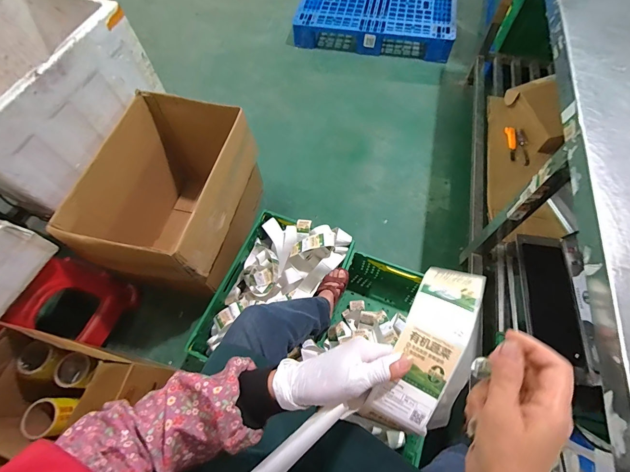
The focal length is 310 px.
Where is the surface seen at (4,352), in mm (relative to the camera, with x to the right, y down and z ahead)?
(-797, 298, 811)

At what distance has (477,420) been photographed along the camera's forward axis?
25.1cm

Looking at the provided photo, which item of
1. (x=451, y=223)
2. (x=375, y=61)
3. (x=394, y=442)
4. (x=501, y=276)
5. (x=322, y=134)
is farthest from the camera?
(x=375, y=61)

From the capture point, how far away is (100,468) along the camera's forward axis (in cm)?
28.2

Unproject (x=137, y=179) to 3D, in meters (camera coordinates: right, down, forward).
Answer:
(-0.678, -0.216, 1.207)

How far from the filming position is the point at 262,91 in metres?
1.788

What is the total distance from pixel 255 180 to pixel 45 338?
2.833ft

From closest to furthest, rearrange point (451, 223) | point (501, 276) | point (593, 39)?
point (593, 39)
point (501, 276)
point (451, 223)

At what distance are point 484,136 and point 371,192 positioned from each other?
562 millimetres

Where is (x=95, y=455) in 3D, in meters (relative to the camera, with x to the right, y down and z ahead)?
(-0.202, 0.202, 0.289)

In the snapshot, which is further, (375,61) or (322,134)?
(375,61)

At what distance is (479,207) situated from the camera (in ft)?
4.105

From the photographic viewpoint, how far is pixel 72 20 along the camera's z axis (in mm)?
1169

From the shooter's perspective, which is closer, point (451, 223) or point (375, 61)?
point (451, 223)

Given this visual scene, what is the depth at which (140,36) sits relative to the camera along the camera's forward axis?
1919 millimetres

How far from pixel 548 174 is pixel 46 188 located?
1465mm

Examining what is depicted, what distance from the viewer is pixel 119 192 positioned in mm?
1145

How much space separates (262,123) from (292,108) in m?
0.210

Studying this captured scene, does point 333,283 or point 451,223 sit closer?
point 333,283

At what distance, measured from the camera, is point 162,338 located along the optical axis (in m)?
1.269

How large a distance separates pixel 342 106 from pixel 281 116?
36.2 cm

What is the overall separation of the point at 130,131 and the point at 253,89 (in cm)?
86.3

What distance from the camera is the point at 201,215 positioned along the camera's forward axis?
1102mm
